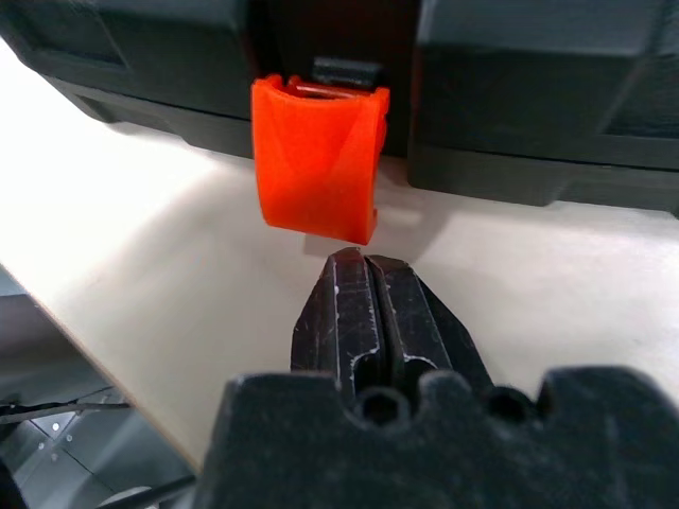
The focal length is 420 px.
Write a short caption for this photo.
A robot gripper points at the bright latch on a dark plastic case resting on a pale surface.

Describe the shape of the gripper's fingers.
They are angular and taper towards their tips.

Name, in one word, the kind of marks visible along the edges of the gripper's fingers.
Scratches

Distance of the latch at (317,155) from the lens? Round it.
8 cm

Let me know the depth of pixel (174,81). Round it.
10 cm

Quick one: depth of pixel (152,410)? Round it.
10 cm

